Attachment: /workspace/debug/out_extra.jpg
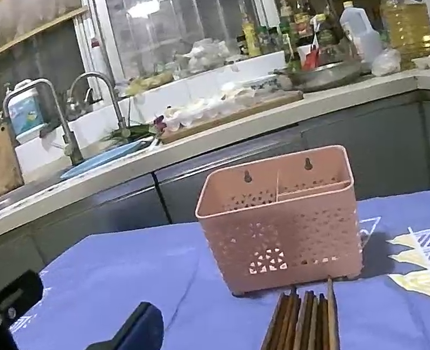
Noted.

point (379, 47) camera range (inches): 44.3
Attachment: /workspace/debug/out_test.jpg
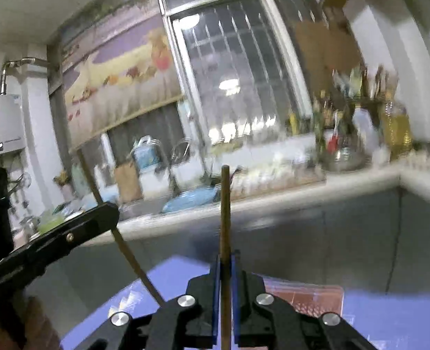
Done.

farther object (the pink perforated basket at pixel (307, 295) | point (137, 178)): point (137, 178)
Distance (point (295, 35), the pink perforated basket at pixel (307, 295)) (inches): 57.6
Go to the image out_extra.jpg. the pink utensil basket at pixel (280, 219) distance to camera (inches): 13.7
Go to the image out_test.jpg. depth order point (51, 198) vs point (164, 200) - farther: point (51, 198)
